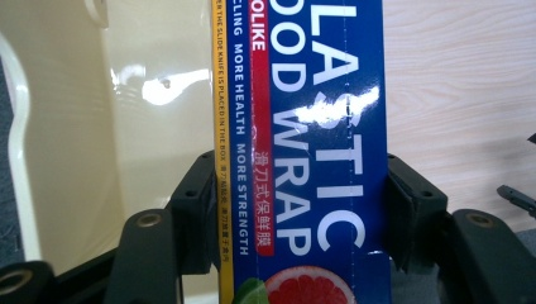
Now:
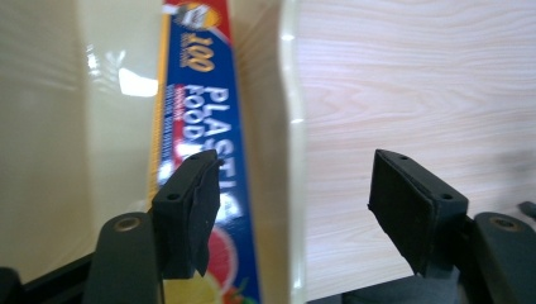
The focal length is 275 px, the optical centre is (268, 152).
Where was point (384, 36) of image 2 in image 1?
hidden
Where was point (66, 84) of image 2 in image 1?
[97, 106]
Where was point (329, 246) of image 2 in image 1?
hidden
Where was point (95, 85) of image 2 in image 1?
[118, 103]
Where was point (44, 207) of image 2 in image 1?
[86, 194]
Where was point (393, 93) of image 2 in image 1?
hidden
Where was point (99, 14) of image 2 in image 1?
[119, 52]
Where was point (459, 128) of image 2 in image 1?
[435, 122]
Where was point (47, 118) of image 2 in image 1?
[85, 132]
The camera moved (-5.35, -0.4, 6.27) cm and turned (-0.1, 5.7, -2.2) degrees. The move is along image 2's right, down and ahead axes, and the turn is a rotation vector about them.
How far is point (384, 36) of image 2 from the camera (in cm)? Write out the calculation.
Same point in image 1: hidden, so can't triangulate
Depth by eye ~ 33.5 cm
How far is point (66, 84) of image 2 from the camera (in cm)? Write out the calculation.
Same point in image 1: (97, 106)
Lens distortion: small
Without the rotation = (97, 106) rotated by (0.1, -5.7, 2.2) degrees = (58, 95)
Parallax in y = 95 - 84 = 11 px
Pixels from centre = 95 - 152 = -57 px
Depth = (focal length * move down - pixels from centre * move ahead) / parallax = (275 * (-0.4) - (-57) * 6.27) / 11 = (-110 - (-357.39)) / 11 = 247.39 / 11 = 22.5 cm
